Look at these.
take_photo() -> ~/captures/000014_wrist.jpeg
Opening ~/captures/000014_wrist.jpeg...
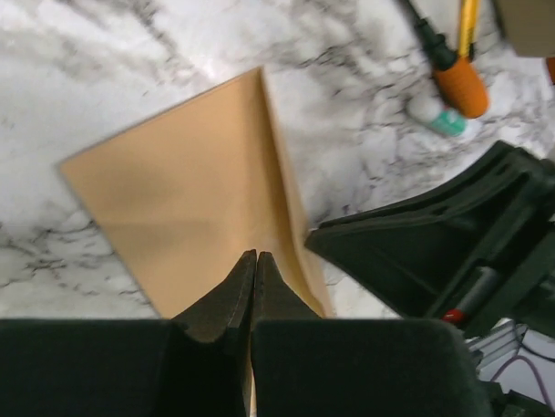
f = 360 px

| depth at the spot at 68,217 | 154 mm. |
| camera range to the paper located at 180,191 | 182 mm. |
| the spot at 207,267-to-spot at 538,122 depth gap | 251 mm. |
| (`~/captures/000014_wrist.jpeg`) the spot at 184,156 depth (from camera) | 178 mm. |
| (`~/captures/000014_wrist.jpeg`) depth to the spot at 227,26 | 173 mm. |
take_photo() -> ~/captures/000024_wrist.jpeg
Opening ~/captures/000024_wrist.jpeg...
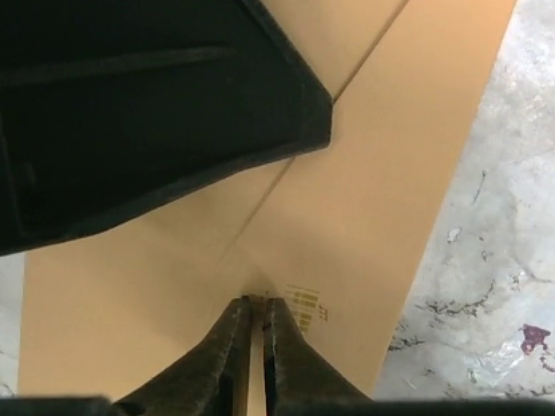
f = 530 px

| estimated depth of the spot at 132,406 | 73 mm. |
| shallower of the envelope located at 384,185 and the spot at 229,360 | The spot at 229,360. |
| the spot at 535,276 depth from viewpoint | 139 mm. |
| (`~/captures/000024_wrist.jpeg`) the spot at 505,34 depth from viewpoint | 123 mm. |
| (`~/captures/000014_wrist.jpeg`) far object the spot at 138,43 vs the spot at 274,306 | The spot at 138,43. |
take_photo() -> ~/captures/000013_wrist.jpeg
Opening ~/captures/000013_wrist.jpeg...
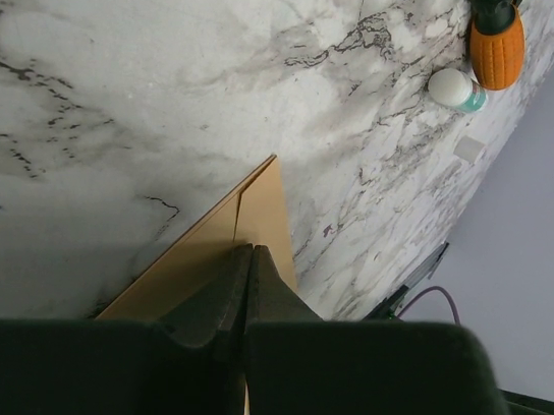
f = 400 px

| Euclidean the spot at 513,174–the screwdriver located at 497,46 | 572 mm. |
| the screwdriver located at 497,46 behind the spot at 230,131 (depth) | 98 mm. |
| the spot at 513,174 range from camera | 695 mm. |
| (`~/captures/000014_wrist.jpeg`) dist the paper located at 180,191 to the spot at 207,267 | 48 mm. |
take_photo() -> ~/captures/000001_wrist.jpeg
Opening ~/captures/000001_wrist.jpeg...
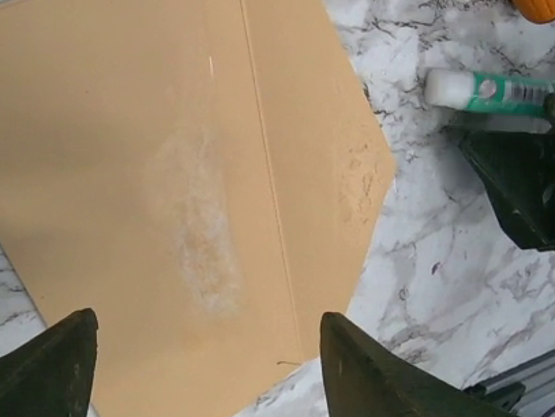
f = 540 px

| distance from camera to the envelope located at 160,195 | 201 mm. |
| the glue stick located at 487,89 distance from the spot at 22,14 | 230 mm. |
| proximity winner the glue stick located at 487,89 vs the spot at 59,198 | The spot at 59,198. |
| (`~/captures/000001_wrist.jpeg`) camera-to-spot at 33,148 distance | 164 mm. |
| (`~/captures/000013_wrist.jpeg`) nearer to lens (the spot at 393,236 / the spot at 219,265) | The spot at 219,265. |
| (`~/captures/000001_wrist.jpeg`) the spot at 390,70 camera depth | 267 mm. |
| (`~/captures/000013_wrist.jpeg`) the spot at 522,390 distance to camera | 775 mm. |
